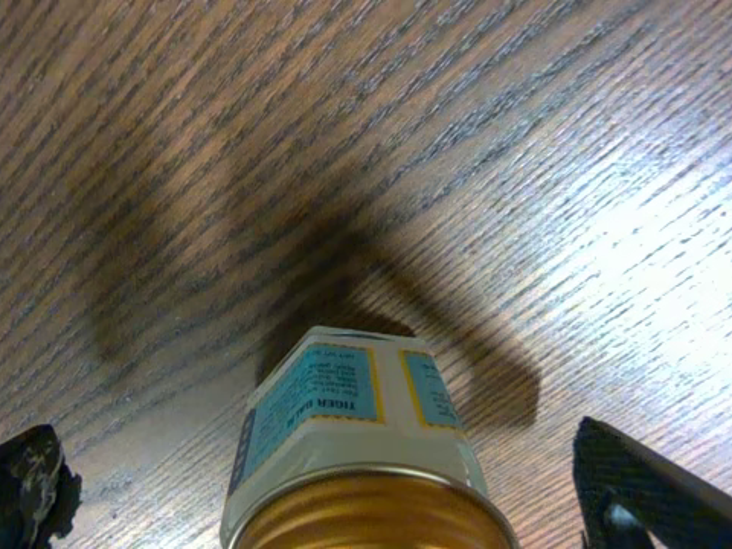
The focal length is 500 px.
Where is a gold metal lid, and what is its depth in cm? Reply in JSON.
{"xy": [366, 508], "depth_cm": 5.7}
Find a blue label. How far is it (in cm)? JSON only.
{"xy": [430, 395], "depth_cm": 7.9}
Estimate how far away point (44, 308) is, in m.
0.101
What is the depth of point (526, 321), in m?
0.098
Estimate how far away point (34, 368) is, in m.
0.106
